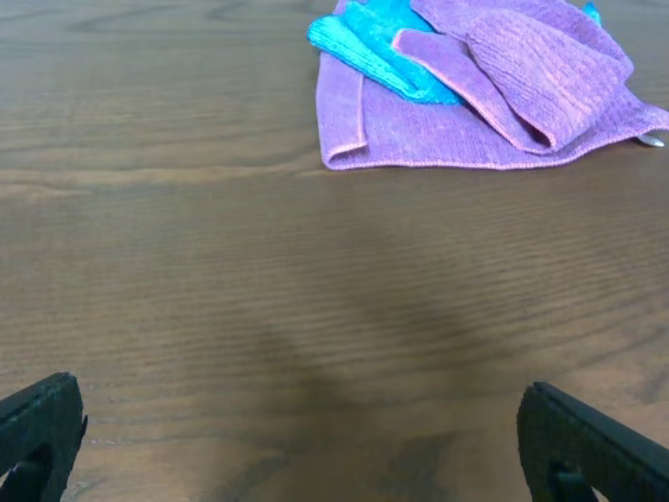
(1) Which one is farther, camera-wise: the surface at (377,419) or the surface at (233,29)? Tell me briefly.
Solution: It's the surface at (233,29).
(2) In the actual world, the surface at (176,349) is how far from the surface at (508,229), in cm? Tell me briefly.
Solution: approx 21.3 cm
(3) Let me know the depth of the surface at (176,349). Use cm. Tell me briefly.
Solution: Close to 22.5 cm.
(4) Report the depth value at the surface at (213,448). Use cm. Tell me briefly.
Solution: I'd say 19.7 cm.
